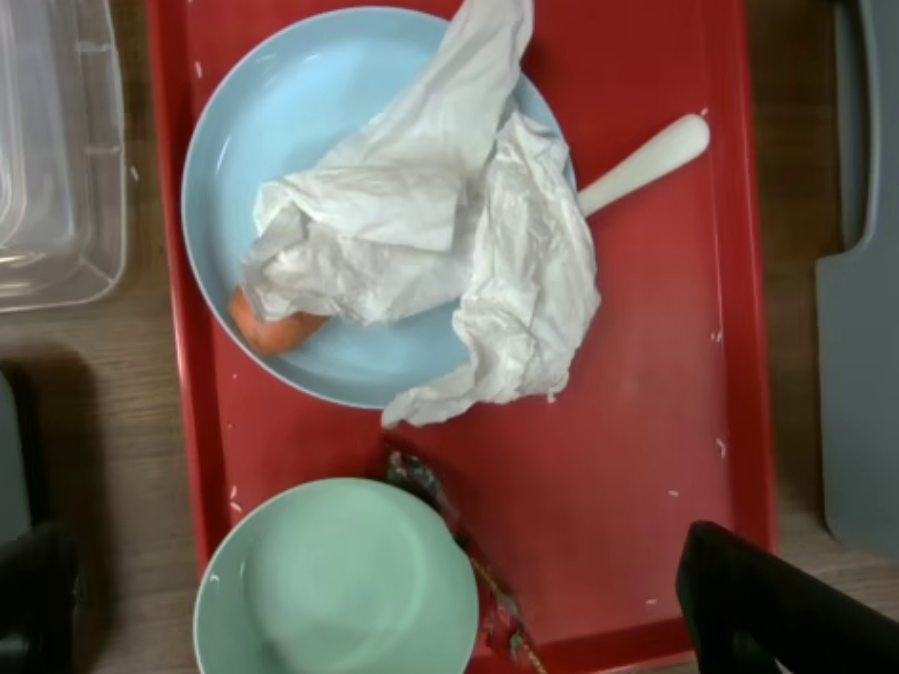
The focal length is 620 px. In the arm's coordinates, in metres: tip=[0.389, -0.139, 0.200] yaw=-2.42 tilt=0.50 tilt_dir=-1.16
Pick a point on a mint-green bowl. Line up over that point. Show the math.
Mint-green bowl: at (338, 589)
Where the gripper would land: (311, 412)
Offset right in the image ≈ 0.013 m
Offset up in the image ≈ -0.086 m
Image right, in the arm's axes = (cos(yaw), sin(yaw)) = (cos(-2.42), sin(-2.42)) = (-0.751, -0.661)
Image up, in the arm's axes = (-sin(yaw), cos(yaw)) = (0.661, -0.751)
Move = offset right × image right + offset up × image up = 0.013 × (-0.751, -0.661) + (-0.086) × (0.661, -0.751) = (-0.067, 0.056) m
Goal = tip + move = (0.389, -0.139) + (-0.067, 0.056) = (0.322, -0.083) m
Distance to move = √((-0.067)² + 0.056²) = 0.087 m
Lined up before the move (within 0.02 m)? 0.087 ≥ 0.02, so no
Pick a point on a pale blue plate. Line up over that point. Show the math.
Pale blue plate: at (321, 77)
Where the gripper would land: (311, 412)
Offset right in the image ≈ 0.002 m
Offset up in the image ≈ 0.158 m
Image right, in the arm's axes = (cos(yaw), sin(yaw)) = (cos(-2.42), sin(-2.42)) = (-0.751, -0.661)
Image up, in the arm's axes = (-sin(yaw), cos(yaw)) = (0.661, -0.751)
Move = offset right × image right + offset up × image up = 0.002 × (-0.751, -0.661) + 0.158 × (0.661, -0.751) = (0.103, -0.120) m
Goal = tip + move = (0.389, -0.139) + (0.103, -0.120) = (0.492, -0.259) m
Distance to move = √(0.103² + (-0.120)²) = 0.158 m
Lined up before the move (within 0.02 m)? 0.158 ≥ 0.02, so no
